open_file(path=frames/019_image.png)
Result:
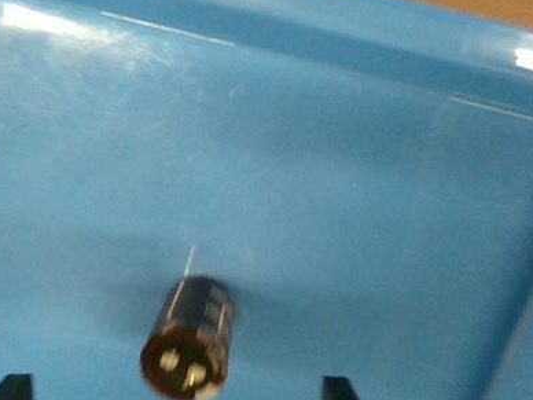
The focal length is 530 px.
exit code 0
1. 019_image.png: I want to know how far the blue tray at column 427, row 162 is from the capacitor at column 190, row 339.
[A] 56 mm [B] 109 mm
[B] 109 mm
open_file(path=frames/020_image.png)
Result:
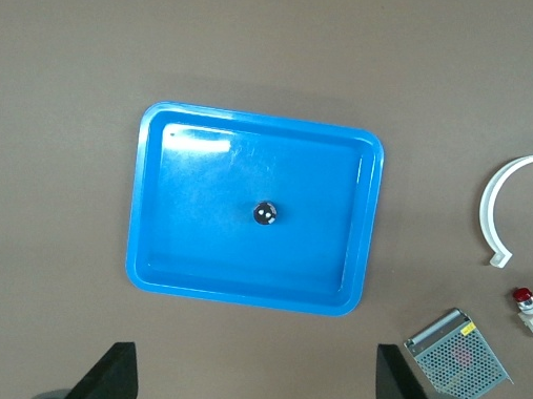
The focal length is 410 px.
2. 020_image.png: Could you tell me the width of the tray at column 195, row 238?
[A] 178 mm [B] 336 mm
[B] 336 mm
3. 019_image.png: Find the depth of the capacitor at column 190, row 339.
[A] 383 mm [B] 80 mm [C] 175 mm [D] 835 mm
[C] 175 mm
